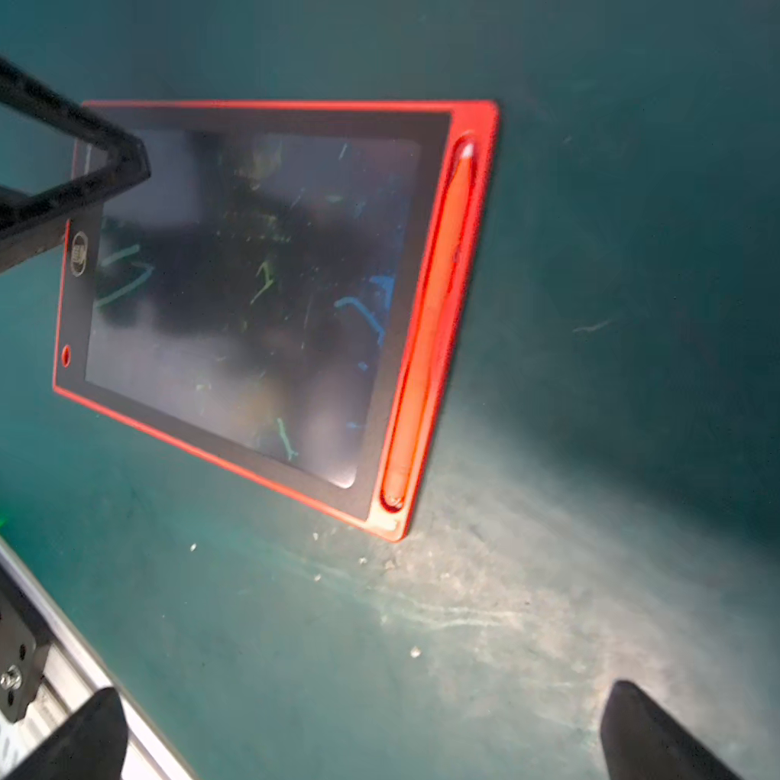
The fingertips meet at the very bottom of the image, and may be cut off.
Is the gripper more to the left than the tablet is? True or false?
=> False.
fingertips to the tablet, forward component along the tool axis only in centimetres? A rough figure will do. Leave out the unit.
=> 16
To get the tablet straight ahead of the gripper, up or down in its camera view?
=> up
